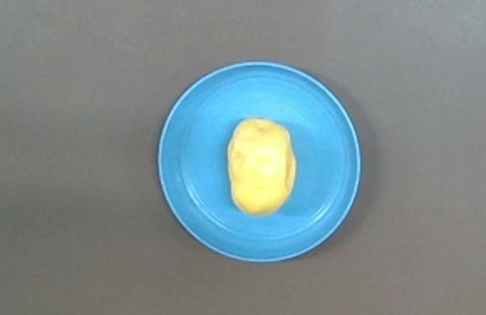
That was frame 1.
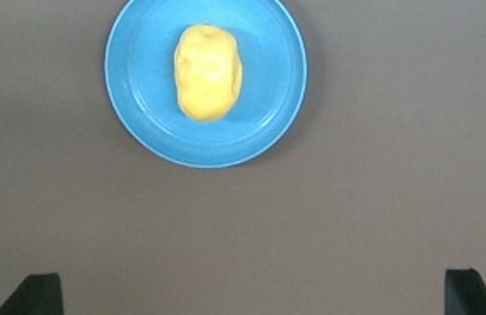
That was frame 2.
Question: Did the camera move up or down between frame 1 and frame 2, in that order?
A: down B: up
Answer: A

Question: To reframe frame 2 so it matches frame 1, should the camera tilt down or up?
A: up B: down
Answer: A

